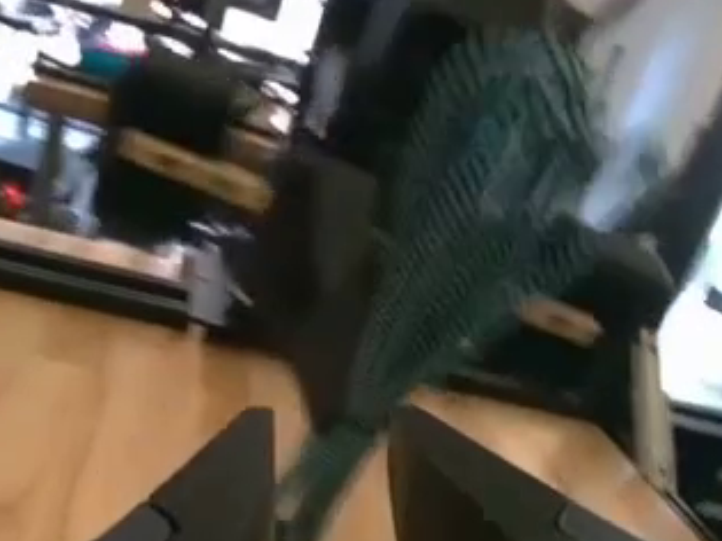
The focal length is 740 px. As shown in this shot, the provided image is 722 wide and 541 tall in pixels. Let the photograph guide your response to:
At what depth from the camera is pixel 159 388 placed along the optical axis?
0.56m

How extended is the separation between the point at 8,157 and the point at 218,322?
1966 millimetres

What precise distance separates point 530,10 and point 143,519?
203 millimetres

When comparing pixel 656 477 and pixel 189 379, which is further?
pixel 656 477

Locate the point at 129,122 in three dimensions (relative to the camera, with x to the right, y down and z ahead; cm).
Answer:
(-7.2, -4.6, 22.7)

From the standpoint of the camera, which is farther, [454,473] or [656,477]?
[656,477]

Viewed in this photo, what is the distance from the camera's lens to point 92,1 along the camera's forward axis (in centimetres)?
357.3

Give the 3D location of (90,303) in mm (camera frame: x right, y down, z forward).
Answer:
(-245, 30, 647)

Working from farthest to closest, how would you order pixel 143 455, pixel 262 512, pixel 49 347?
pixel 49 347 > pixel 143 455 > pixel 262 512

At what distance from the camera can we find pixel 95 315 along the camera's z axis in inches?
25.05

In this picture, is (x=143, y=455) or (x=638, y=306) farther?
(x=143, y=455)

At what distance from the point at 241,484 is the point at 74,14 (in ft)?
13.11

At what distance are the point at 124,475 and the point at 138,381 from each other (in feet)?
0.40

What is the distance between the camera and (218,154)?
0.770 ft

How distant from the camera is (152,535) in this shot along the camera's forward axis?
0.210ft

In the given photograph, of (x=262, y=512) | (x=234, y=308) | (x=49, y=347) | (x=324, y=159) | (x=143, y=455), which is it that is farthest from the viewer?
(x=234, y=308)

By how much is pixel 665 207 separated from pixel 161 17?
6.981 feet

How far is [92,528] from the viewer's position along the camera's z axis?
0.39m

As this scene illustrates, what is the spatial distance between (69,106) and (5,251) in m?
1.24

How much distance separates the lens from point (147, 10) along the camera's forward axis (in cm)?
247.0

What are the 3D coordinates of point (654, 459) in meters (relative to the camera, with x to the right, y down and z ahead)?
(0.263, 0.172, 0.696)

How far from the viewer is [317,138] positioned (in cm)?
23.8

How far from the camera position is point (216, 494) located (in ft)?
0.24
